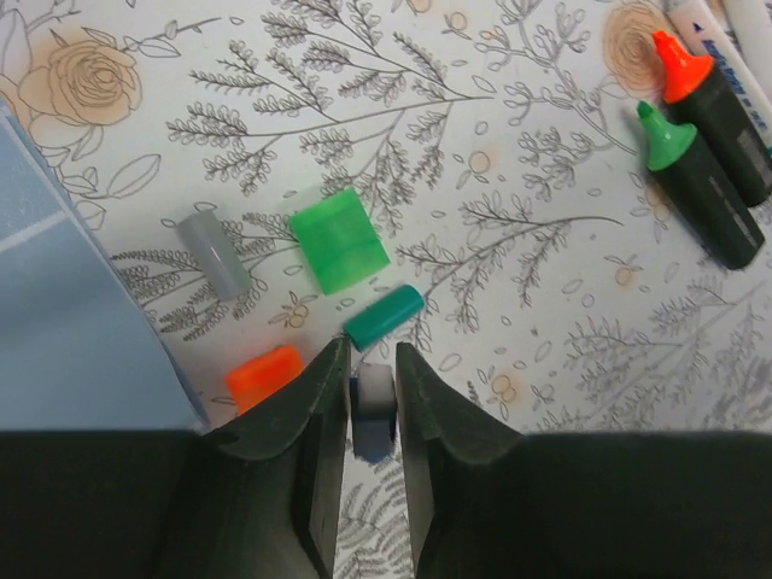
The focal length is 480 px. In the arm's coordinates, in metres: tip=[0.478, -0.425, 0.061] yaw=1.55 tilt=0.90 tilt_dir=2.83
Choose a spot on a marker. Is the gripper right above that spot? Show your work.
Marker: pixel (682, 163)
Going straight down, the gripper lands at: (350, 341)
Error right in the picture ≈ 0.145 m
Error up in the picture ≈ 0.073 m
Picture right, in the arm's axes = (cos(yaw), sin(yaw)) = (cos(1.55), sin(1.55)) = (0.021, 1.000)
Picture up, in the arm's axes = (-sin(yaw), cos(yaw)) = (-1.000, 0.021)
Move = error right × picture right + error up × picture up = 0.145 × (0.021, 1.000) + 0.073 × (-1.000, 0.021) = (-0.070, 0.147) m
New position = tip + move = (0.478, -0.425) + (-0.070, 0.147) = (0.408, -0.278) m
Distance to move = √((-0.070)² + 0.147²) = 0.163 m
Lined up (within 0.02 m)? 0.163 ≥ 0.02, so no
